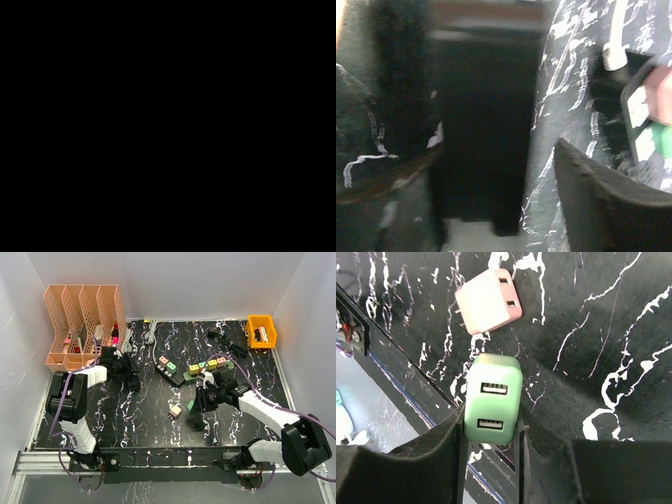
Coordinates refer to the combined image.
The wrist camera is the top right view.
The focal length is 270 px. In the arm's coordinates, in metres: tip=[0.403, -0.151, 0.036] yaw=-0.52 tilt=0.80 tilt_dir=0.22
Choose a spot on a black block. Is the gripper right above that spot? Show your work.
Black block: at (485, 122)
Where the gripper would land: (486, 127)
Offset right in the image ≈ -0.030 m
Offset up in the image ≈ 0.029 m
Image right, in the arm's axes = (cos(yaw), sin(yaw)) = (cos(-0.52), sin(-0.52)) = (0.868, -0.497)
Image up, in the arm's axes = (-sin(yaw), cos(yaw)) = (0.497, 0.868)
Move = offset right × image right + offset up × image up = -0.030 × (0.868, -0.497) + 0.029 × (0.497, 0.868) = (-0.012, 0.040) m
New position = tip + move = (0.403, -0.151) + (-0.012, 0.040) = (0.391, -0.111) m
Distance to move = √((-0.012)² + 0.040²) = 0.042 m
Lined up (within 0.02 m)? 0.042 ≥ 0.02, so no
